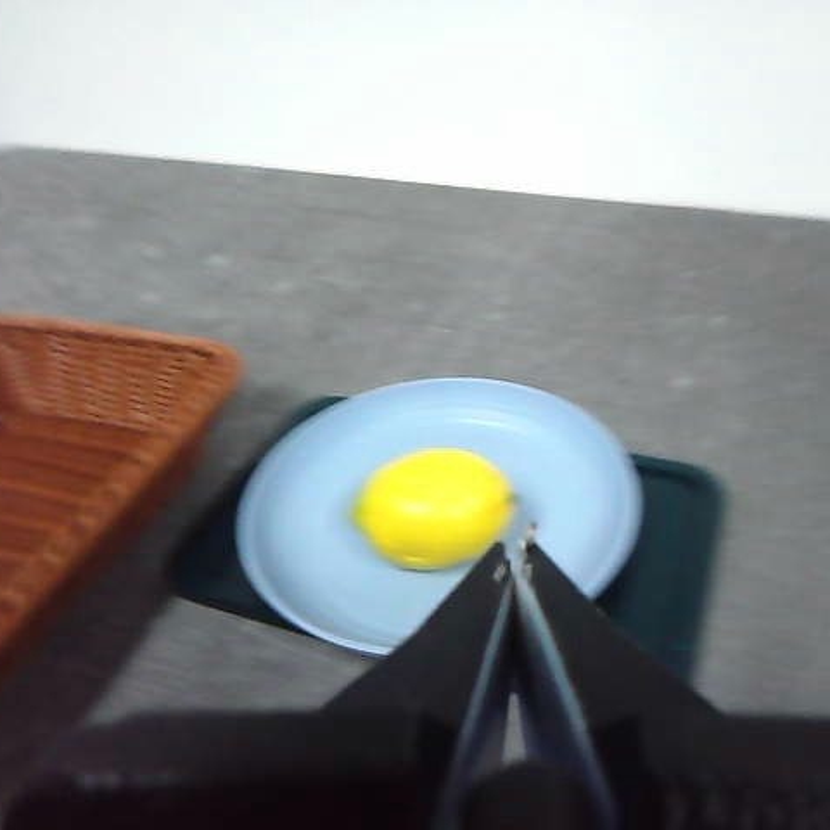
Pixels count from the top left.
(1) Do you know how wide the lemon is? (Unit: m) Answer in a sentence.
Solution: A grasp on the lemon requires a jaw opening of about 0.072 m.
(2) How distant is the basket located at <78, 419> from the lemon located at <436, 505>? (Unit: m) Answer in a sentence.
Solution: Going straight from the lemon located at <436, 505> to the basket located at <78, 419> covers 0.267 m.
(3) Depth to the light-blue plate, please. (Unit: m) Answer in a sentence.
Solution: The camera depth at the light-blue plate is 0.392 m.
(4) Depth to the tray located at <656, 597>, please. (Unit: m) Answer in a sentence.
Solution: The depth of the tray located at <656, 597> is 0.383 m.
